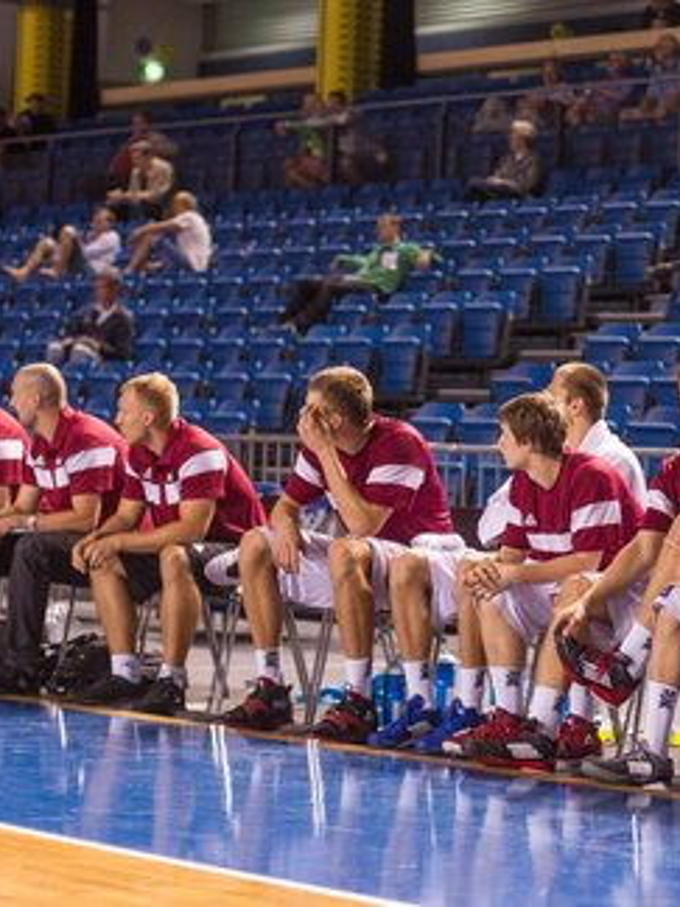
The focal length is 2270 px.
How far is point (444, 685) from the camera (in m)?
8.117
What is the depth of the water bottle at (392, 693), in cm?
778.9
